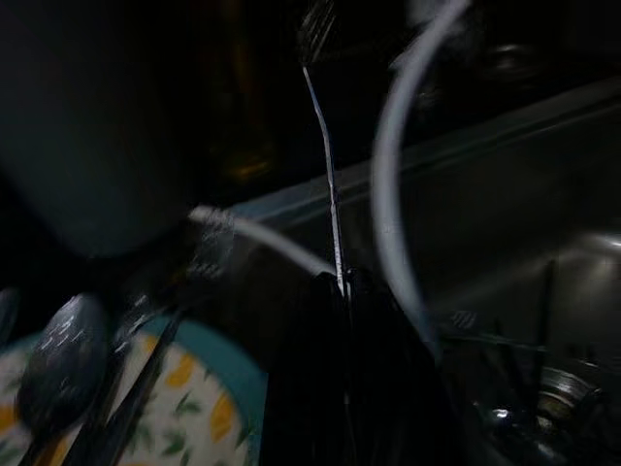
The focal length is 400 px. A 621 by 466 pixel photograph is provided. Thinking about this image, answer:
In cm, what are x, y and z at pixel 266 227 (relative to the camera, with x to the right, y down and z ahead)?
(-3.8, -0.3, 33.2)

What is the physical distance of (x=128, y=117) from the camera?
247 millimetres

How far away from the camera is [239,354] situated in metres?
0.181

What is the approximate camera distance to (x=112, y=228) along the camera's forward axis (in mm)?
273

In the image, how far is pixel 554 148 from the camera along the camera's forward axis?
1.357ft

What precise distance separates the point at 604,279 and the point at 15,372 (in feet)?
1.915

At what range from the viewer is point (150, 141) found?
0.872ft

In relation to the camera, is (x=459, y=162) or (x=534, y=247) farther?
(x=534, y=247)

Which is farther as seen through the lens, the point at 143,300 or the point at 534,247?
the point at 534,247

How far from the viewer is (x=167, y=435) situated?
16.5 cm

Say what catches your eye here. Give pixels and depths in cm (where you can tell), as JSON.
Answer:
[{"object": "thin metal fork", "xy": [327, 164]}, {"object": "spoon", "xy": [53, 364], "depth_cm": 18.8}]

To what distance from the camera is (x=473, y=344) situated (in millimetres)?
449

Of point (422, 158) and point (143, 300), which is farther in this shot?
point (422, 158)

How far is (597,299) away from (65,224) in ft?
1.824

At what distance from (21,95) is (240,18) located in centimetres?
14.8

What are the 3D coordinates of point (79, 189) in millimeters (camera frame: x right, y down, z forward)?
(-149, -26, 251)

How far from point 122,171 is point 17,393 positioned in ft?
0.450

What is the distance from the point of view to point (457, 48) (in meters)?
0.334
